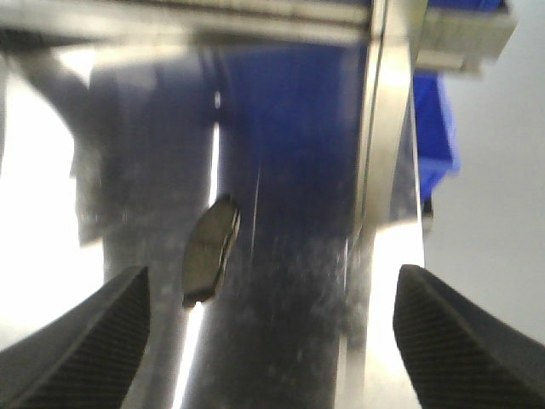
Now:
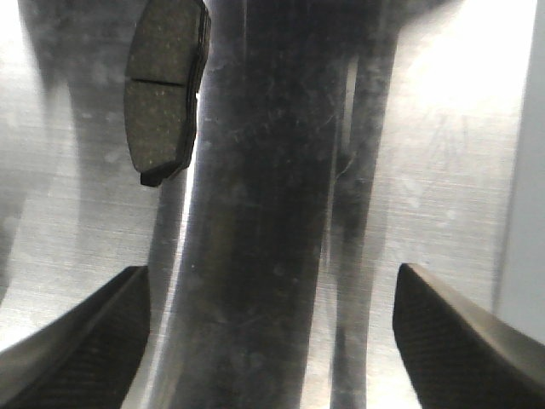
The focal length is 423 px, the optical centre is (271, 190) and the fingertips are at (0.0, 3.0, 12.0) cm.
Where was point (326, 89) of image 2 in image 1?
[307, 254]
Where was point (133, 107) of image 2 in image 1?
[189, 255]
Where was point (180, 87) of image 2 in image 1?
[219, 246]
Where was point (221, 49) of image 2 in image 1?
[244, 232]
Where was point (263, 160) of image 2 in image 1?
[266, 293]
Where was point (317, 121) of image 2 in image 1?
[301, 271]
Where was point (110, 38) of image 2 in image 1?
[181, 225]
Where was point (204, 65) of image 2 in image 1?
[234, 238]
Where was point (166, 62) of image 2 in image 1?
[214, 234]
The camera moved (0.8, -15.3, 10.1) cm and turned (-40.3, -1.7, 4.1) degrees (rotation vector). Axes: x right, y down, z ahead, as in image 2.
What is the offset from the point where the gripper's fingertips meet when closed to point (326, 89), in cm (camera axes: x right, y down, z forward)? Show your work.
Match in image 1: (307, 254)
Lens distortion: small
With the camera's turn undone = (307, 254) rotated by (40.3, 1.7, -4.1) degrees = (320, -75)
Parallax in y = -75 - 89 = -164 px
Pixels from centre = -75 - 190 = -265 px
Depth = (focal length × move down - pixels from centre × move ahead) / parallax = (423 × (-15.3) - (-265) × 10.1) / (-164) = (-6471.9 - (-2676.5)) / (-164) = -3795.4 / (-164) = 23.1 cm
Right of the camera = (x - centre x) × depth / focal length = (326 - 271) × 23.1 / 423 = 3.0 cm
Down from the camera = (y - centre y) × depth / focal length = (89 - 190) × 23.1 / 423 = -5.5 cm
Offset = (right, down, depth) - fingertips = (3.0, -5.5, 23.1) - (0.0, 3.0, 12.0) = (3.0, -8.5, 11.1) cm
Would the fingertips close on that exact spot? no
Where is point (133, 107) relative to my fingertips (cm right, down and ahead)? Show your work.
Match in image 1: (189, 255)
Lens distortion: small
With the camera's turn undone = (189, 255) rotated by (40.3, 1.7, -4.1) degrees = (184, -62)
Parallax in y = -62 - 107 = -169 px
Pixels from centre = -62 - 190 = -252 px
Depth = (focal length × move down - pixels from centre × move ahead) / parallax = (423 × (-15.3) - (-252) × 10.1) / (-169) = (-6471.9 - (-2545.2)) / (-169) = -3926.7 / (-169) = 23.2 cm
Right of the camera = (x - centre x) × depth / focal length = (133 - 271) × 23.2 / 423 = -7.6 cm
Down from the camera = (y - centre y) × depth / focal length = (107 - 190) × 23.2 / 423 = -4.6 cm
Offset = (right, down, depth) - fingertips = (-7.6, -4.6, 23.2) - (0.0, 3.0, 12.0) = (-7.6, -7.6, 11.2) cm
Would the fingertips close on that exact spot? no
